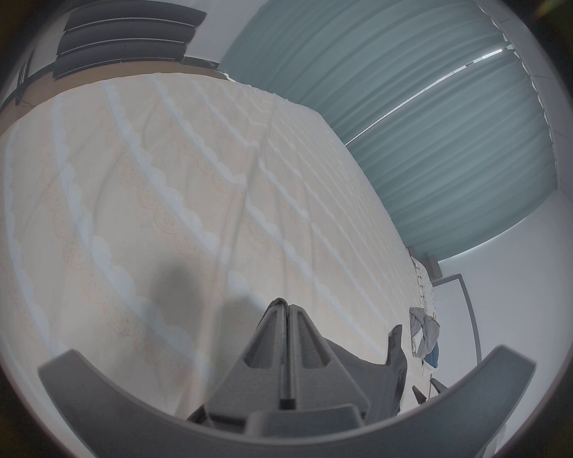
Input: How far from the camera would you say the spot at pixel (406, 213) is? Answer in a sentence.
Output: In this image, the depth of the spot at pixel (406, 213) is roughly 1.283 meters.
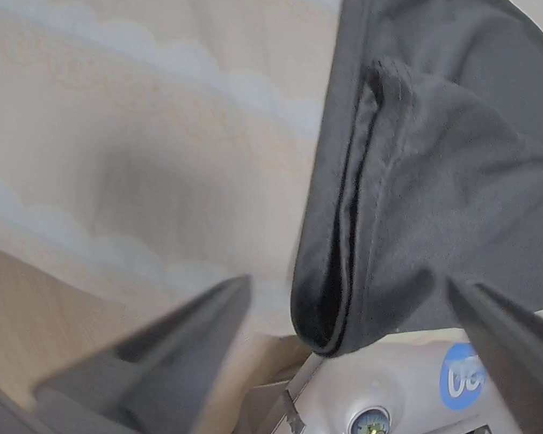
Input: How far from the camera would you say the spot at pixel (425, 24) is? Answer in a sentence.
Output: In this image, the depth of the spot at pixel (425, 24) is roughly 0.131 meters.
